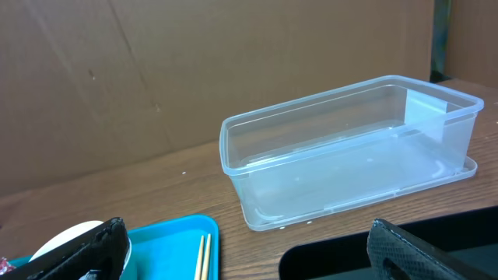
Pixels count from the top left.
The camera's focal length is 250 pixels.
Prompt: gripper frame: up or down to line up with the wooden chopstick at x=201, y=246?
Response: Down.

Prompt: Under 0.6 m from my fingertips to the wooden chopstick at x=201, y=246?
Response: Yes.

